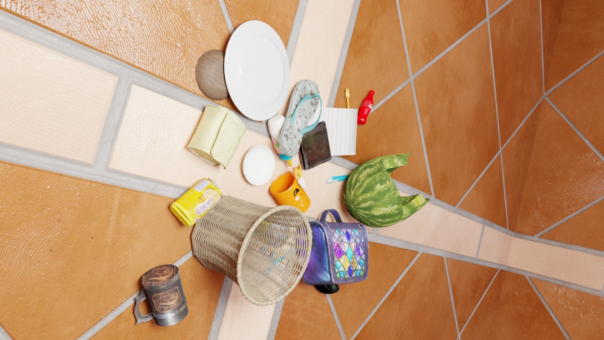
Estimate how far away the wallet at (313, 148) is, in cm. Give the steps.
Opposite edges: (318, 123), (318, 165)
Physical size ~ 12.1 cm
Apparent size = 165 - 123 = 42 px
Focal length ~ 430 px
Distance = focal length * physical size / apparent size = 430 * 12.1 / 42 = 123.9 cm
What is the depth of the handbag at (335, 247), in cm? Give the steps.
Opposite edges: (334, 209), (334, 284)
Physical size ~ 22.5 cm
Apparent size = 284 - 209 = 75 px
Distance = focal length * physical size / apparent size = 430 * 22.5 / 75 = 129.0 cm
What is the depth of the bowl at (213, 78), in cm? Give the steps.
Opposite edges: (209, 50), (214, 100)
Physical size ~ 11.6 cm
Apparent size = sqrt((214 - 209)**2 + (100 - 50)**2) = 50 px
Distance = focal length * physical size / apparent size = 430 * 11.6 / 50 = 99.8 cm
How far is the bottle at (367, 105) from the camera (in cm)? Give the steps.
Opposite edges: (373, 90), (358, 124)
Physical size ~ 12.1 cm
Apparent size = sqrt((373 - 358)**2 + (124 - 90)**2) = 37 px
Distance = focal length * physical size / apparent size = 430 * 12.1 / 37 = 140.6 cm
